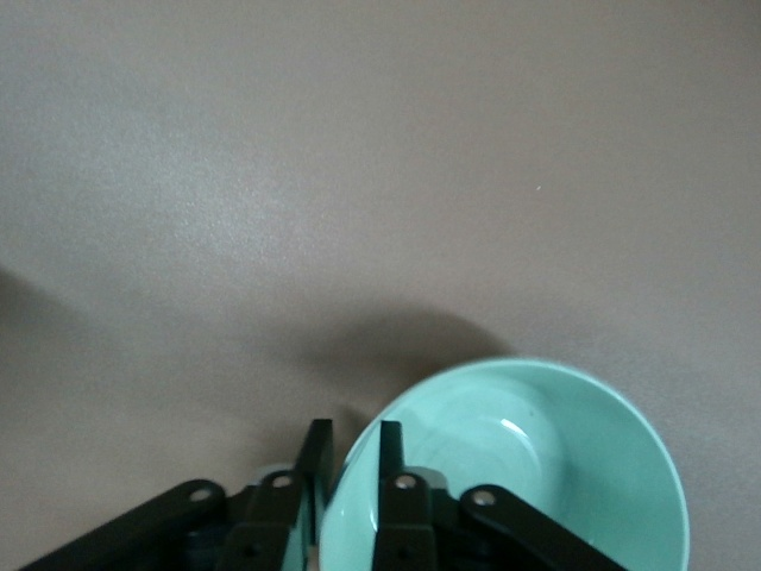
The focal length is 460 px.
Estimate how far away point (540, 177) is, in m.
0.19
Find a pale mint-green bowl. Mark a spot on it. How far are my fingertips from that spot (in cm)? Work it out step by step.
Where the fingertips would meet: at (355, 464), depth ≈ 16.4 cm
Pale mint-green bowl: at (538, 428), depth ≈ 17.7 cm
Forward = object depth - fingertip depth = 17.7 - 16.4 = 1.3 cm
Right of the fingertips ≈ 7.0 cm
Down from the fingertips ≈ -0.9 cm
Straight-line distance = √(forward² + right² + down²) = √(1.3² + 7.0² + (-0.9)²) = 7.2 cm
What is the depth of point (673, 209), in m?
0.20
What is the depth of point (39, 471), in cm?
18.0
